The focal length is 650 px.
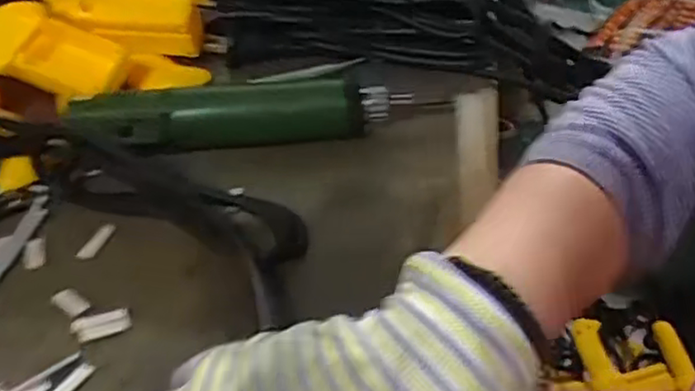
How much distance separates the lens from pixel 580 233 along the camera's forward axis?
262 millimetres

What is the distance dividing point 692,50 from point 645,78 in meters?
0.029

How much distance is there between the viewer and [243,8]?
21.26 inches

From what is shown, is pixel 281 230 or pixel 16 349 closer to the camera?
pixel 16 349

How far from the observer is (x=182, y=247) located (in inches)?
14.70

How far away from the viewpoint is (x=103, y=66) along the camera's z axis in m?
0.466

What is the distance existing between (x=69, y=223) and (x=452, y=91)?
10.86 inches

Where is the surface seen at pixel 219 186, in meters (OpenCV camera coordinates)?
(-0.078, -0.006, 0.409)

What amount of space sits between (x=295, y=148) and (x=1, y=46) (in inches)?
7.73

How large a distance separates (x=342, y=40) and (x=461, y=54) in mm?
97

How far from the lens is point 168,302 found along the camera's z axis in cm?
35.6

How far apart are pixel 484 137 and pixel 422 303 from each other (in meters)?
0.241

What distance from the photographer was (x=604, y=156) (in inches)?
11.16

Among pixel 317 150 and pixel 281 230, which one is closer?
pixel 281 230

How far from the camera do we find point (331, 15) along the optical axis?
1.709 ft

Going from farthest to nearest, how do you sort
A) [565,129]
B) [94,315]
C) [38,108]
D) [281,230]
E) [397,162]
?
[38,108] > [397,162] > [281,230] > [94,315] > [565,129]

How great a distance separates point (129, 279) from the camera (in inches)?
14.38

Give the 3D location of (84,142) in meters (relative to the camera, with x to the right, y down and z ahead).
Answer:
(-0.156, -0.033, 0.406)

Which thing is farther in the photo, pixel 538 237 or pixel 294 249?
pixel 294 249

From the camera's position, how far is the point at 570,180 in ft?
0.916

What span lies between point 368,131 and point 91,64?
0.650ft

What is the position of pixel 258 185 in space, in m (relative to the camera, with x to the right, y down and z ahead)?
(-0.054, -0.007, 0.414)

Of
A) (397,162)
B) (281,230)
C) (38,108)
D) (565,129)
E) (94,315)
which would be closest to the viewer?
(565,129)
